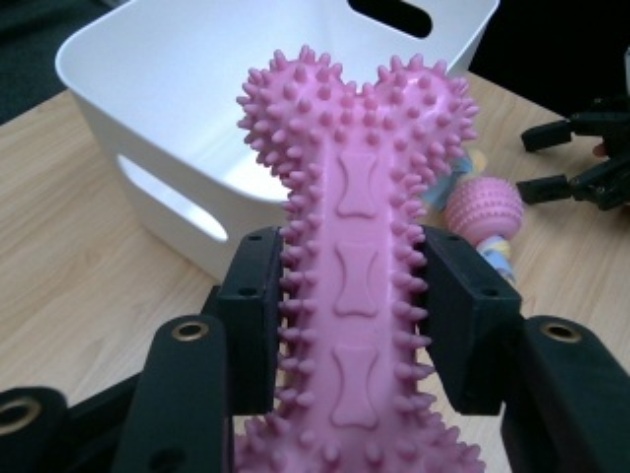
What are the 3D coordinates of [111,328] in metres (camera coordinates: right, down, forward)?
(-0.143, 0.064, 0.296)

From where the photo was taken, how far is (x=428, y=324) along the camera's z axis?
0.092m

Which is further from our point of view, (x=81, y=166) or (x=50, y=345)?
(x=81, y=166)

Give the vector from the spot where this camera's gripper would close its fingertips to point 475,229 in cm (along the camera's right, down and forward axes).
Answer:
(11.3, -1.3, 20.9)

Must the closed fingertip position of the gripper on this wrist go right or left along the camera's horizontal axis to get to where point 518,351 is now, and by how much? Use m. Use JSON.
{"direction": "right", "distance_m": 0.026}

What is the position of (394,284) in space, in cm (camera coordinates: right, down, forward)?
(1.6, 1.0, 8.7)

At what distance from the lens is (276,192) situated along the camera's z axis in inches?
14.27

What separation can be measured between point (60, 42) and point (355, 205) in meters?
1.743

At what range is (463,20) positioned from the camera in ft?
1.071

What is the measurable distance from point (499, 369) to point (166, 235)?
270 mm

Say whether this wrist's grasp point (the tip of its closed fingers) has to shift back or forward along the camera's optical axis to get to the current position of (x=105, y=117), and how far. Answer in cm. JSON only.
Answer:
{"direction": "forward", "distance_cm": 9.5}

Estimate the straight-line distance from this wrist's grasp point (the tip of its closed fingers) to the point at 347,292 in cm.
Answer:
2.9

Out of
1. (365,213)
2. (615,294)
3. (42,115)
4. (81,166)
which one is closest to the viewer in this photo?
(365,213)

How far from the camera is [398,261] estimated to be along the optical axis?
0.294 ft

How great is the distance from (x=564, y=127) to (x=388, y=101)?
14.38 inches

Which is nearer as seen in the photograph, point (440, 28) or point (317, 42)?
point (440, 28)

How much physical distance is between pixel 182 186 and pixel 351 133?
138mm

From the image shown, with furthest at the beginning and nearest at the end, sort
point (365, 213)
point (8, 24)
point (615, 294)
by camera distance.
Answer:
point (8, 24), point (615, 294), point (365, 213)

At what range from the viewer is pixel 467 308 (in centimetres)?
7.5

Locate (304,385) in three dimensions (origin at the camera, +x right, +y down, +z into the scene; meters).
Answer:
(-0.002, 0.027, 0.078)

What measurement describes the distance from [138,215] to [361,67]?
0.246 metres

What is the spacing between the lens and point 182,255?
0.331 metres

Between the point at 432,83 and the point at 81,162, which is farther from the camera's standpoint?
the point at 81,162

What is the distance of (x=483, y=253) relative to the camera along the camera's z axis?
31.1 cm

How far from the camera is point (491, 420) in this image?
11.17 inches

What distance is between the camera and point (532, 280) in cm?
34.5
